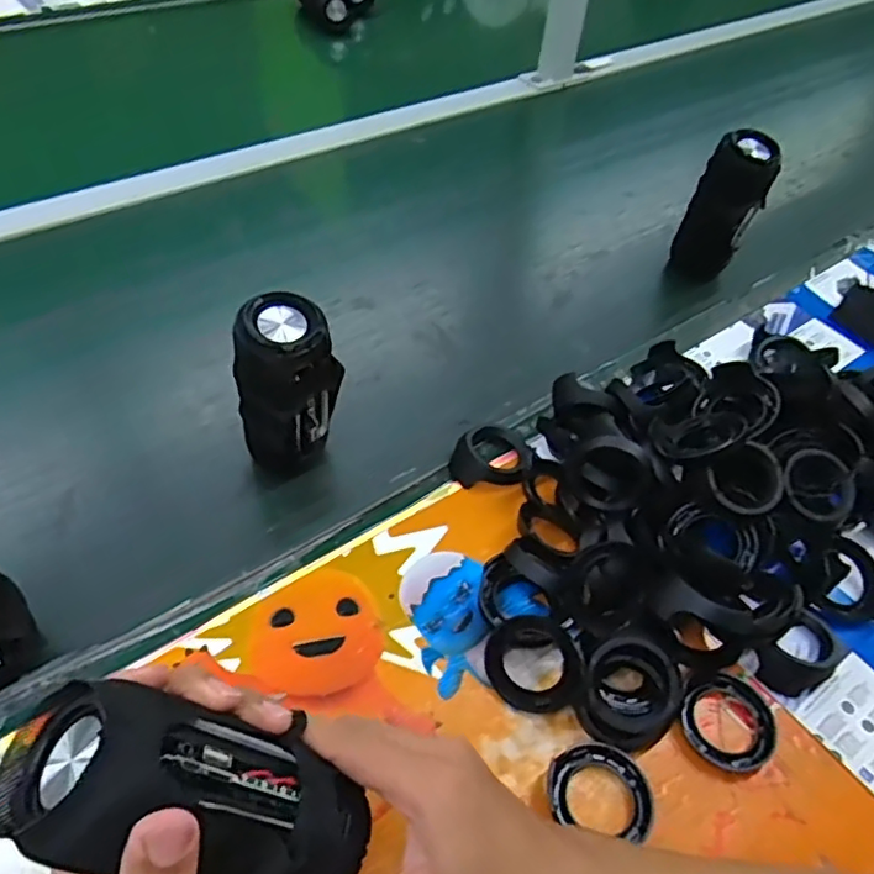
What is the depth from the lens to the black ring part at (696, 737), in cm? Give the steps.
Edges: (727, 674), (727, 773)
Real span across the line of sight ≈ 6.4 cm
Span in the image = 773 - 674 = 99 px
Focal length ≈ 710 px
Distance = focal length × real span / span in the image = 710 × 6.4 / 99 = 45.9 cm
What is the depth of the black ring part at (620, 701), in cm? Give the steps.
Edges: (652, 639), (611, 745)
Real span across the line of sight ≈ 7.3 cm
Span in the image = √((652 - 611)² + (745 - 639)²) = 114 px
Distance = focal length × real span / span in the image = 710 × 7.3 / 114 = 45.5 cm
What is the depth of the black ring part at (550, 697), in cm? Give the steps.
Edges: (484, 663), (582, 663)
Real span across the line of sight ≈ 6.3 cm
Span in the image = 582 - 484 = 98 px
Distance = focal length × real span / span in the image = 710 × 6.3 / 98 = 45.6 cm
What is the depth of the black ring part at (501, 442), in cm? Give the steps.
Edges: (449, 459), (532, 459)
Real span across the line of sight ≈ 6.8 cm
Span in the image = 532 - 449 = 83 px
Distance = focal length × real span / span in the image = 710 × 6.8 / 83 = 58.2 cm
